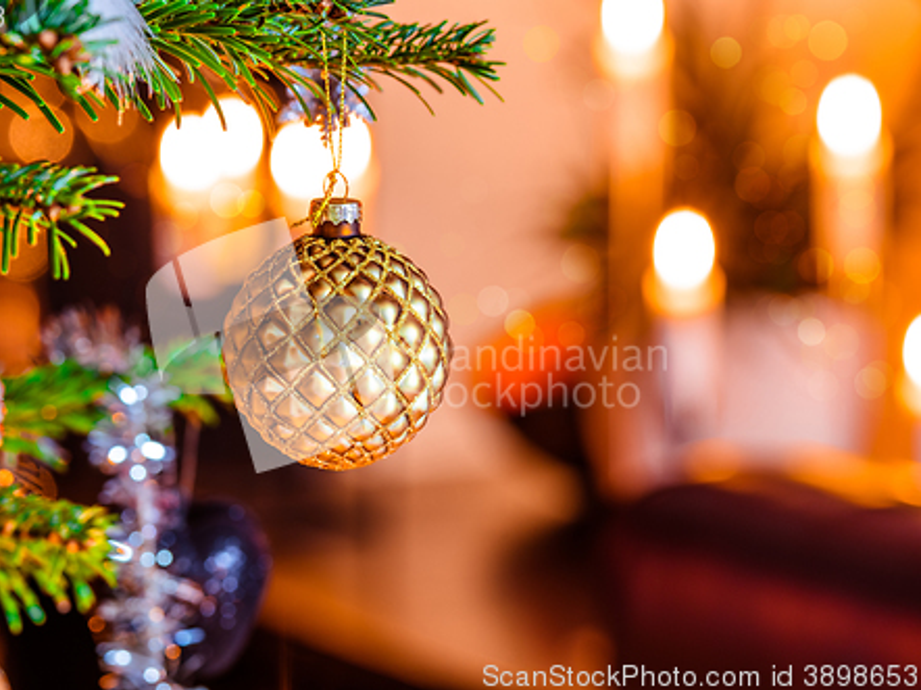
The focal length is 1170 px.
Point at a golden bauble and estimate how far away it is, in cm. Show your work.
Position in the image: (338, 347)
Edge pixels: (334, 467), (340, 201)
Size in the image = √((340 - 334)² + (467 - 201)²) = 266 px
Physical size ≈ 7.1 cm
Depth = focal length · physical size / size in the image = 1170 · 7.1 / 266 = 31.2 cm
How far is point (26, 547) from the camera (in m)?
0.333
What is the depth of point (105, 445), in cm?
45.2
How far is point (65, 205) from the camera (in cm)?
27.4
